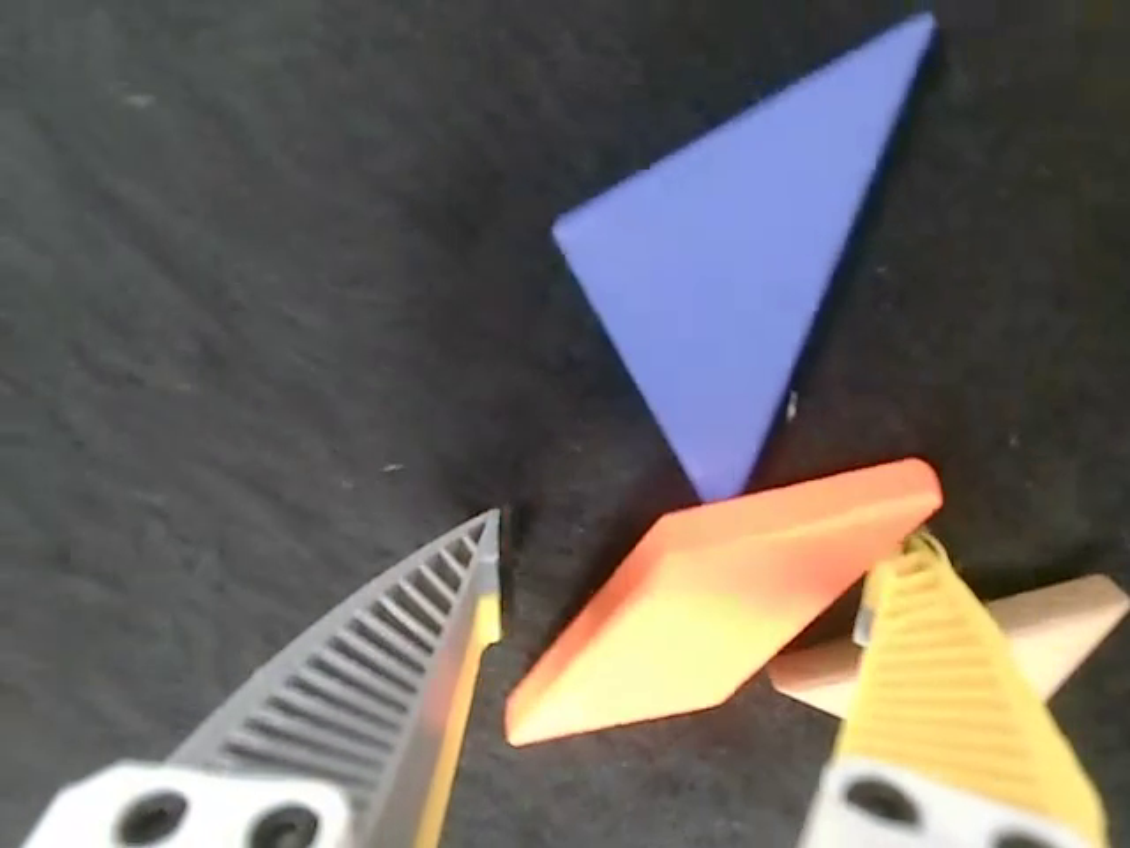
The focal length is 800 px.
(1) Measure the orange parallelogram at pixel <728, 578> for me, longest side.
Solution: approx. 0.065m
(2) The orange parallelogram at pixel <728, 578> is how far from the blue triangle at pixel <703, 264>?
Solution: approx. 0.042m
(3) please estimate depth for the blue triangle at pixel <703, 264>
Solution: approx. 0.100m
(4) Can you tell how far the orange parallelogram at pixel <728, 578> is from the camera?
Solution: approx. 0.108m
